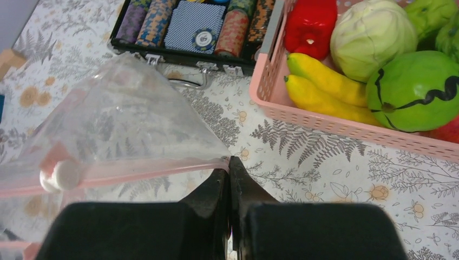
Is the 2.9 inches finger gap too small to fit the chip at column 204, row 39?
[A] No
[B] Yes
[A]
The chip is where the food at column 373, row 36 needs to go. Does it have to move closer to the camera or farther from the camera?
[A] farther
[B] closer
[A]
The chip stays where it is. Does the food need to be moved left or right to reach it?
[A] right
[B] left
[B]
